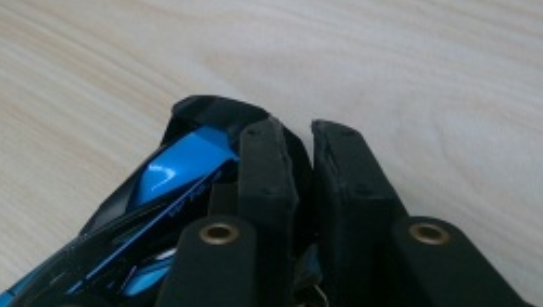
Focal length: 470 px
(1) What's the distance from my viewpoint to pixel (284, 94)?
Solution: 17.2 cm
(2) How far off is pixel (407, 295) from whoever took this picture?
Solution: 6.6 cm
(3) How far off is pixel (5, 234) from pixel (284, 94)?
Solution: 11.6 cm
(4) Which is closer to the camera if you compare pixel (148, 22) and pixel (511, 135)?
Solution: pixel (511, 135)
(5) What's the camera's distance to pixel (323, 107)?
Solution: 16.7 cm
